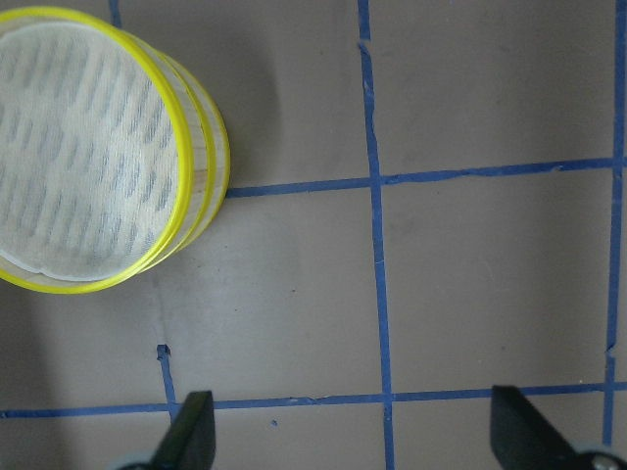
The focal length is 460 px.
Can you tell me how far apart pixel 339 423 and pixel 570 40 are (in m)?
0.46

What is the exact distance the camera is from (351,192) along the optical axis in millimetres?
464

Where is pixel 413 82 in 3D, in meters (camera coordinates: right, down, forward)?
(0.095, -0.147, 0.440)

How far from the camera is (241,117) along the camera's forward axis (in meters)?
0.46

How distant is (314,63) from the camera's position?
17.40 inches

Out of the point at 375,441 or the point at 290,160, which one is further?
the point at 375,441

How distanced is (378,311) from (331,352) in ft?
0.23

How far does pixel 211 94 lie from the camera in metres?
0.45

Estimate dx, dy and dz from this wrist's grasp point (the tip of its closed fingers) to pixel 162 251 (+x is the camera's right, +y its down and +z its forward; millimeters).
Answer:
(-134, -45, 203)

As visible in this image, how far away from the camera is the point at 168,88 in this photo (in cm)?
33.6

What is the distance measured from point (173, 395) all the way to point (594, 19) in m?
0.58

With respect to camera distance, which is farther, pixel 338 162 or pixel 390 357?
pixel 390 357

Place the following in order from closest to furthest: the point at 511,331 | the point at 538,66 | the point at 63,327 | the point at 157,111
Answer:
the point at 157,111 → the point at 538,66 → the point at 511,331 → the point at 63,327

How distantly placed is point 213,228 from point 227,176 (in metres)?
0.06

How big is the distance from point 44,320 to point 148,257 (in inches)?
9.76

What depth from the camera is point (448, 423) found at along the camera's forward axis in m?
0.51

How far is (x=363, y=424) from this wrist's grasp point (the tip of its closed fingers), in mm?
387

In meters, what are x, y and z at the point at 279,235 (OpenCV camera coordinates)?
(-0.038, 0.000, 0.477)

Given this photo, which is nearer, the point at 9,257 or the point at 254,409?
the point at 9,257

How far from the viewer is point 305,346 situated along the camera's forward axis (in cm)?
49.9

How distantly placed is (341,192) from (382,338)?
16.4cm

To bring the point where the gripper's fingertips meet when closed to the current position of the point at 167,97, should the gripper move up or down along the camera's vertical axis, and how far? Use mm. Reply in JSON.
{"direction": "up", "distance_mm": 159}

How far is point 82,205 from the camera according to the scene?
0.39 meters

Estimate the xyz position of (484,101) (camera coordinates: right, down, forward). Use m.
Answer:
(0.163, -0.129, 0.439)

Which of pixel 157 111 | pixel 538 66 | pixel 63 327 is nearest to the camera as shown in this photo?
pixel 157 111

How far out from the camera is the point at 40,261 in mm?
389

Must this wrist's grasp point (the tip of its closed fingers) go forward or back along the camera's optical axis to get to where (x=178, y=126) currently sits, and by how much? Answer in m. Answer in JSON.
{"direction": "forward", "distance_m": 0.179}
